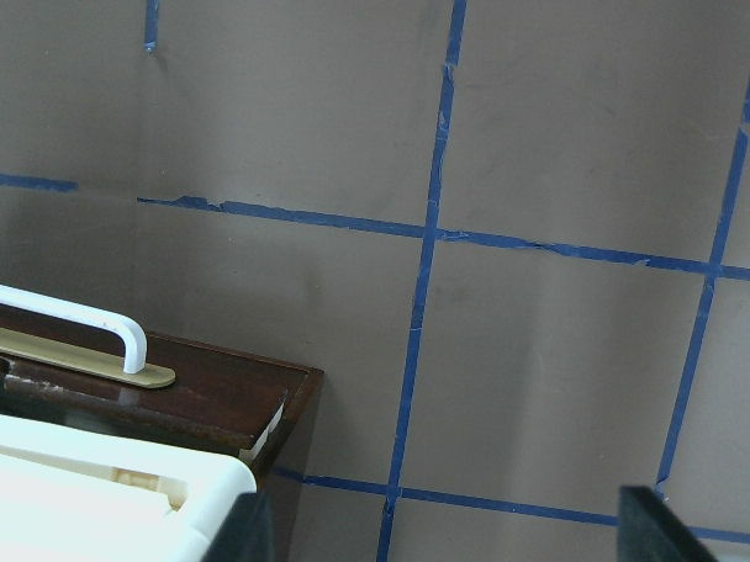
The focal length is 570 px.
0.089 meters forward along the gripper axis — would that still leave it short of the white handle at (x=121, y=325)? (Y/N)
Y.
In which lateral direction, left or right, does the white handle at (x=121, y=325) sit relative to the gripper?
Left.
